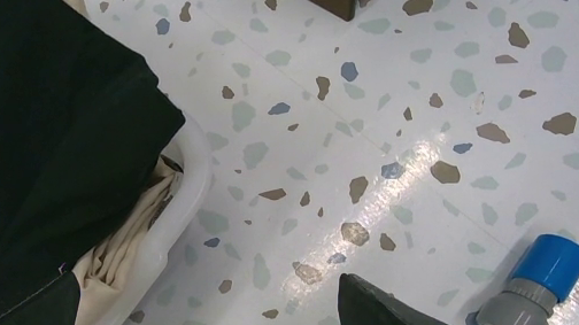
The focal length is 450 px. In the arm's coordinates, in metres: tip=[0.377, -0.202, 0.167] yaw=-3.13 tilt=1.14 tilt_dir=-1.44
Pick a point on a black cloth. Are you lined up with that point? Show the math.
Black cloth: pixel (13, 129)
Where the gripper would land if lowered straight down: (274, 312)
Offset right in the image ~ -0.100 m
Offset up in the image ~ 0.077 m
Image right, in the arm's axes = (cos(yaw), sin(yaw)) = (cos(-3.13), sin(-3.13)) = (-1.000, -0.012)
Image up, in the arm's axes = (-sin(yaw), cos(yaw)) = (0.012, -1.000)
Move = offset right * image right + offset up * image up = -0.100 * (-1.000, -0.012) + 0.077 * (0.012, -1.000) = (0.101, -0.076) m
Target = tip + move = (0.377, -0.202) + (0.101, -0.076) = (0.478, -0.278) m
Distance to move = sqrt(0.101**2 + (-0.076)**2) = 0.126 m
Lined up (within 0.02 m)? 0.126 >= 0.02, so no
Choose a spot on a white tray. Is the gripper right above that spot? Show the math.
White tray: pixel (186, 149)
Where the gripper would land if lowered straight down: (274, 312)
Offset right in the image ~ -0.025 m
Offset up in the image ~ 0.071 m
Image right, in the arm's axes = (cos(yaw), sin(yaw)) = (cos(-3.13), sin(-3.13)) = (-1.000, -0.012)
Image up, in the arm's axes = (-sin(yaw), cos(yaw)) = (0.012, -1.000)
Move = offset right * image right + offset up * image up = -0.025 * (-1.000, -0.012) + 0.071 * (0.012, -1.000) = (0.026, -0.071) m
Target = tip + move = (0.377, -0.202) + (0.026, -0.071) = (0.403, -0.273) m
Distance to move = sqrt(0.026**2 + (-0.071)**2) = 0.076 m
Lined up (within 0.02 m)? 0.076 >= 0.02, so no
